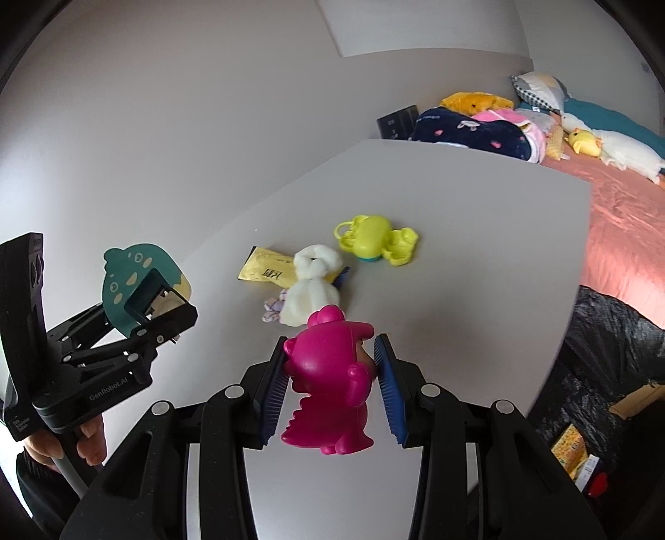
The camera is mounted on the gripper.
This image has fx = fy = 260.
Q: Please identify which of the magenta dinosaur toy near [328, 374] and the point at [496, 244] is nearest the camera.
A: The magenta dinosaur toy near [328, 374] is nearer.
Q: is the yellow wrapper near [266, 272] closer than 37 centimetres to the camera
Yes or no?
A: yes
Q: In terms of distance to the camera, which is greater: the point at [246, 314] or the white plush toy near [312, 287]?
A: The point at [246, 314], by depth.
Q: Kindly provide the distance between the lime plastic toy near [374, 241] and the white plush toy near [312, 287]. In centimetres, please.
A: My estimate is 7.5 centimetres.
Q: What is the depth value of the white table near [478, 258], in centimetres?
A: I'd estimate 20.9 centimetres.
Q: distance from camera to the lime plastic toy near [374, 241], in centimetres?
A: Somewhere near 23.1 centimetres.
